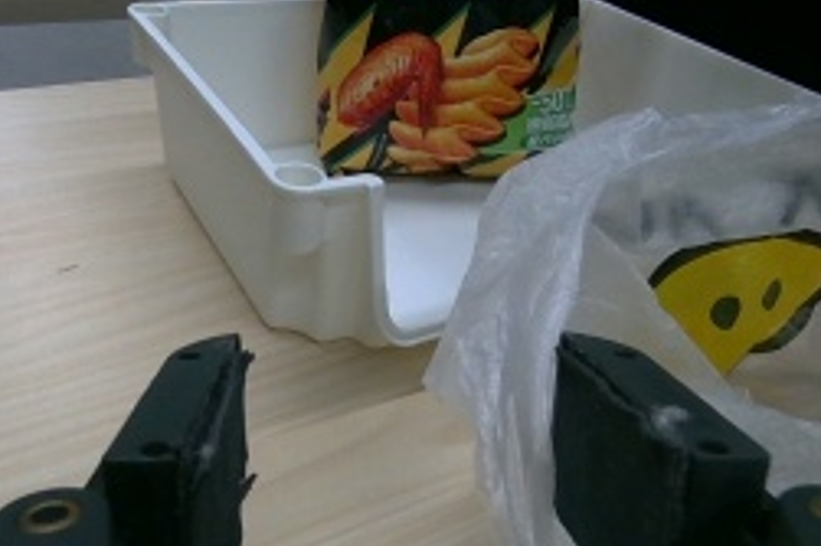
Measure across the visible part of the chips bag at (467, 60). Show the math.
Real size ~ 13.1 cm
Endpoints: (318, 60), (577, 60)
Size in pixels = 577 - 318 = 259 px
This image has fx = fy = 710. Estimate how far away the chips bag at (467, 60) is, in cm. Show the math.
Depth = focal length * real size / size in pixels = 710 * 13.1 / 259 = 35.9 cm
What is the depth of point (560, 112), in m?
0.371
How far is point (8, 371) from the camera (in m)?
0.260
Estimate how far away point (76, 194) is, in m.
0.357
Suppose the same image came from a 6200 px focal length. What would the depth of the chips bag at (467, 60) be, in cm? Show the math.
Depth = focal length * real size / size in pixels = 6200 * 13.1 / 259 = 313.6 cm
